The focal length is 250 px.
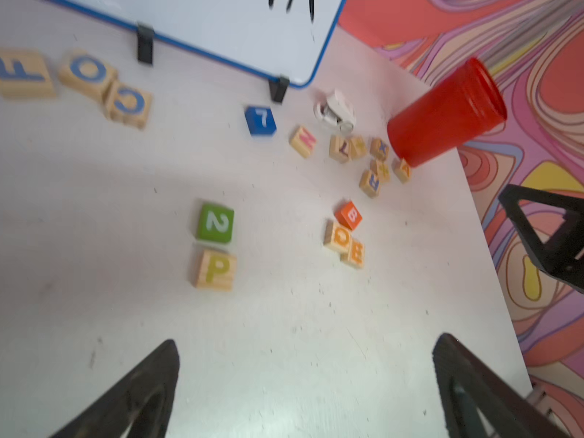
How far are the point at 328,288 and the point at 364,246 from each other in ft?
0.300

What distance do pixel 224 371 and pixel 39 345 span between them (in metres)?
0.124

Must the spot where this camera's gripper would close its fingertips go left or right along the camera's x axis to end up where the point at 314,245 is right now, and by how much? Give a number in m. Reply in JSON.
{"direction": "right", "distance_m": 0.026}

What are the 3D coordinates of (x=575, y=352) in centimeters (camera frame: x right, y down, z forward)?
(59.2, 26.1, 50.4)

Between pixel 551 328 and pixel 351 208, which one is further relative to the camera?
pixel 551 328

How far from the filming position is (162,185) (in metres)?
0.225

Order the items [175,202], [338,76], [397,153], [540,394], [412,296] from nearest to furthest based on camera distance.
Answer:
[175,202] → [412,296] → [338,76] → [397,153] → [540,394]

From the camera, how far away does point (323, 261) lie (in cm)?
30.2

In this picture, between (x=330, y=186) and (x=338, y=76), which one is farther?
(x=338, y=76)

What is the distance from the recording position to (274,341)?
0.241 metres

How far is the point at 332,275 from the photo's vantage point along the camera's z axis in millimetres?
303

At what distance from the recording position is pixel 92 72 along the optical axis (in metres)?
0.206

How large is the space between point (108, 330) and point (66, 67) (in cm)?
19.6

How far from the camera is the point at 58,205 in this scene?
18.3cm

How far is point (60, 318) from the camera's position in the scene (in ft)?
0.552

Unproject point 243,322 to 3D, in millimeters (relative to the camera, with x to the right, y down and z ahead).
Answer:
(-45, 91, 231)

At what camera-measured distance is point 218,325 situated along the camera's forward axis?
21.9 cm

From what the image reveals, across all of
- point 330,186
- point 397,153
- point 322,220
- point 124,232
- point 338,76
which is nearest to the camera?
point 124,232

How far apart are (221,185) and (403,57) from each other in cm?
60.5

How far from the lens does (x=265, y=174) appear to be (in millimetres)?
290

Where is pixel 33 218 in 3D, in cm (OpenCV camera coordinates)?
(-18.1, 0.0, 17.4)

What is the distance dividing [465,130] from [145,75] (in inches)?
17.67

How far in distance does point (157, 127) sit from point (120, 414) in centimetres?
23.2

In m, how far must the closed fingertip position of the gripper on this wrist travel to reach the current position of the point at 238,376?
0.151

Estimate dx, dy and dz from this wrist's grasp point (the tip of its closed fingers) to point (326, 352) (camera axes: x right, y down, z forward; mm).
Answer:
(36, 87, 173)

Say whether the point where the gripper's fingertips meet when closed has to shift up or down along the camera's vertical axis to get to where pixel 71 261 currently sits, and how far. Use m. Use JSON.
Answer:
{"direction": "up", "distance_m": 0.020}

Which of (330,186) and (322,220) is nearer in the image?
(322,220)
